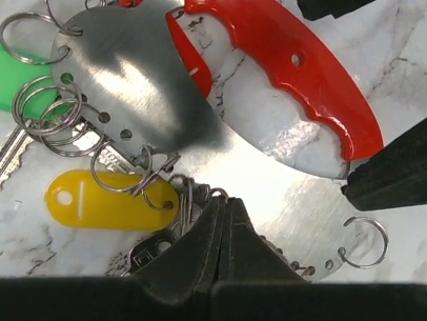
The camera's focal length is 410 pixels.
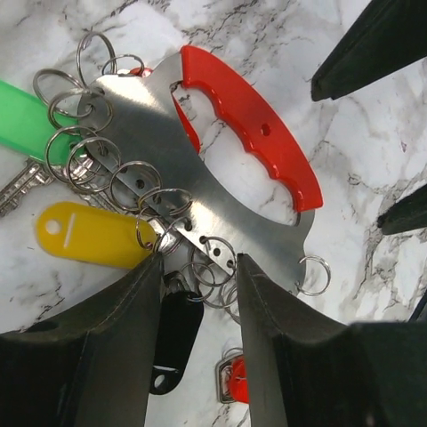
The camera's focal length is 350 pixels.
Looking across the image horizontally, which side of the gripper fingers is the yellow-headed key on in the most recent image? Left
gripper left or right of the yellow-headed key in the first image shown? Right
